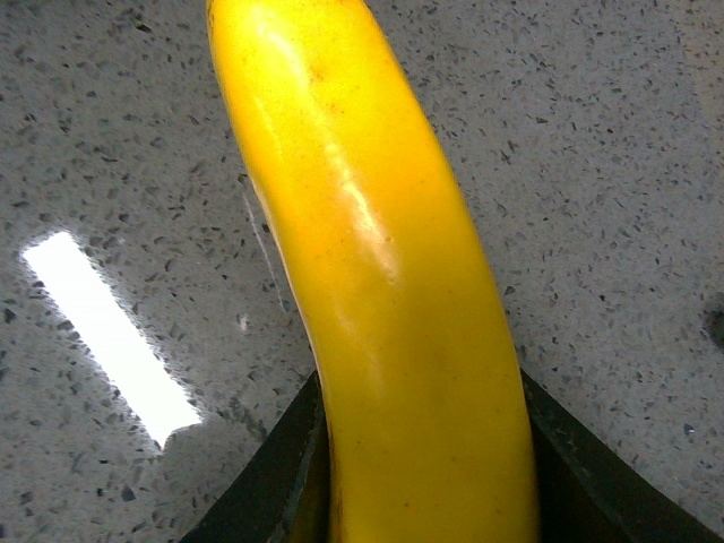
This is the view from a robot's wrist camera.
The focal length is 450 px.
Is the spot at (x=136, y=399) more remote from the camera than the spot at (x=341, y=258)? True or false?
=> true
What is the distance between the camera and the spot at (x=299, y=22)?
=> 7.4 cm
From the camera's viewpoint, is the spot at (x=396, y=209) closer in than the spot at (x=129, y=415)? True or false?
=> true
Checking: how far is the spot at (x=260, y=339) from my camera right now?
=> 10.9 cm
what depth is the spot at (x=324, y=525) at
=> 7.5 cm
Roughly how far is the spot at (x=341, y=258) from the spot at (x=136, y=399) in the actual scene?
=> 6.4 cm
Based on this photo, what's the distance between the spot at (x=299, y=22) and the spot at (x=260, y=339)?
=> 6.9 cm
